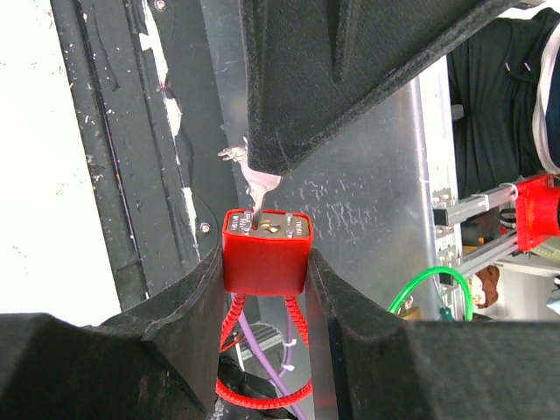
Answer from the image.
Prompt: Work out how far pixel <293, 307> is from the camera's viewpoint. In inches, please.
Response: 6.1 in.

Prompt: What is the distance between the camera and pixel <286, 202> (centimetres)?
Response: 45.5 cm.

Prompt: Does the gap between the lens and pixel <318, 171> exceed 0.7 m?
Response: No.

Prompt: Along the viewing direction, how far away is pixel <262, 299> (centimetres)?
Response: 44.0 cm.

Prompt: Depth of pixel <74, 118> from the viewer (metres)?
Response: 0.322 m.

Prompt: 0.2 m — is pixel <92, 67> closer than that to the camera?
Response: No.

